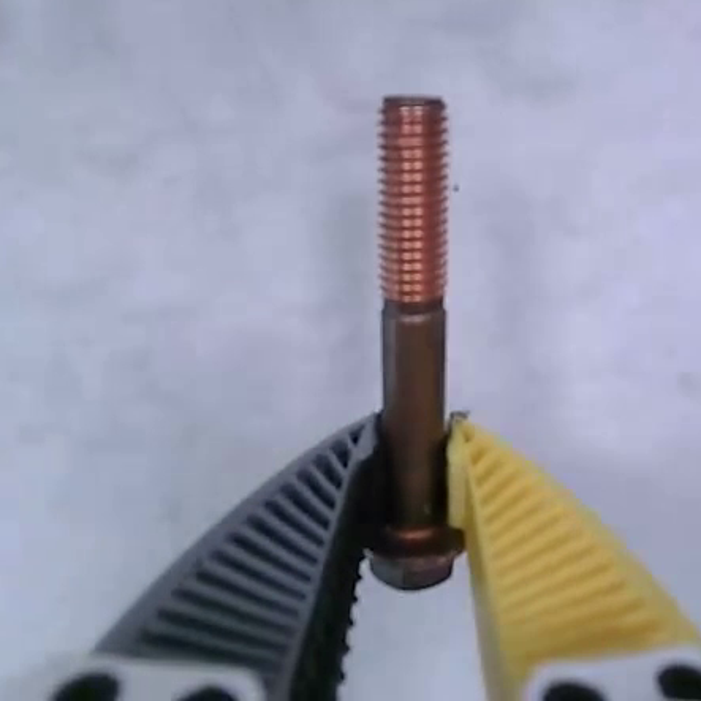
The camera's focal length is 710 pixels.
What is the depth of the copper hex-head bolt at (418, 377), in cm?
11.6
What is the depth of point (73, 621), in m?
0.20
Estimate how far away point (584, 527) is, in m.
0.10
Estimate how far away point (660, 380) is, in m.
0.16
